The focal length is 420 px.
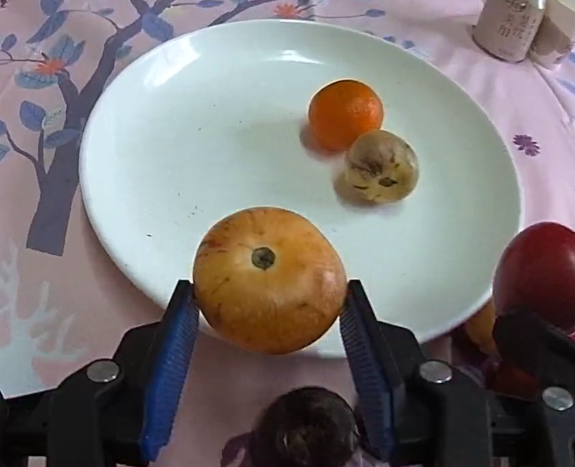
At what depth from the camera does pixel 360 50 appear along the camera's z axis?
0.299 meters

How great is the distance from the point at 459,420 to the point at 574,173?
31.9cm

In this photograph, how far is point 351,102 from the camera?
0.236 meters

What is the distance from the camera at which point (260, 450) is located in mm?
154

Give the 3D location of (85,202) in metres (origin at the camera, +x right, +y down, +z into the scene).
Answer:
(-0.095, -0.013, 0.182)

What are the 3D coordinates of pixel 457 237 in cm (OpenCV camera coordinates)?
(9.7, 0.4, 22.7)

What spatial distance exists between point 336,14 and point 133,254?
1.048ft

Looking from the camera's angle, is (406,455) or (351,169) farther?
(351,169)

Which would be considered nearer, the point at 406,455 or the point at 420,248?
the point at 406,455

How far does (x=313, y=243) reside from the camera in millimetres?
116

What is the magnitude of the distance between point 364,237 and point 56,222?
172 millimetres

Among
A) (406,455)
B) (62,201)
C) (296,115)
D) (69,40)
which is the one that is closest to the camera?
(406,455)

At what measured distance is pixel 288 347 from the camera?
0.363 feet

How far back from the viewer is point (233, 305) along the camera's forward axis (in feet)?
0.349

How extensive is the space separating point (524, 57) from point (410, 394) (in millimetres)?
445

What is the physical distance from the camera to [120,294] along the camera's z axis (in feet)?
0.645

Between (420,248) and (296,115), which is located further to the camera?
(296,115)

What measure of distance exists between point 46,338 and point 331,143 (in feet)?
0.632

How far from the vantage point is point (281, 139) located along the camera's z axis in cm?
26.1

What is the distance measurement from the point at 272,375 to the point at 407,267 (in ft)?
0.294

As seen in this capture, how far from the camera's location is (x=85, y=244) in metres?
0.207

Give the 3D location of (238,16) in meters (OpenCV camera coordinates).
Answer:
(-0.045, -0.203, 0.358)

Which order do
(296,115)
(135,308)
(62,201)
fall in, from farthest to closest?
1. (296,115)
2. (62,201)
3. (135,308)
